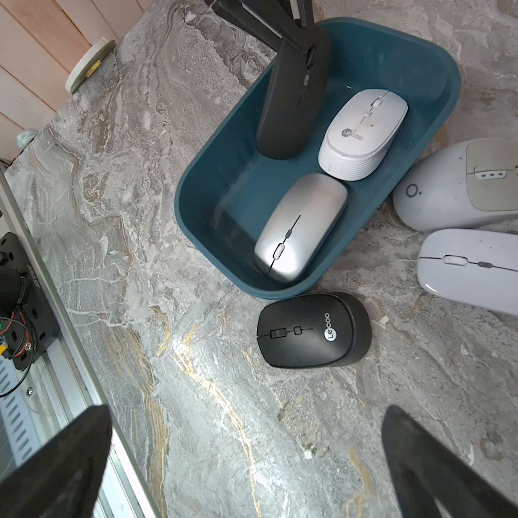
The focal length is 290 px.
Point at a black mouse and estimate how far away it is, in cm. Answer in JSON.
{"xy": [312, 330], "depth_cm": 24.3}
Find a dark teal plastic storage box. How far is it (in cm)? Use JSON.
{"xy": [232, 187], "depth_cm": 33.5}
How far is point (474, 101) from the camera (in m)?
0.279
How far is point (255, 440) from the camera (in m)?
0.262
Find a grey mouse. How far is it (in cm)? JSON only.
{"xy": [310, 207], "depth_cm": 27.8}
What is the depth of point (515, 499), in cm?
19.7
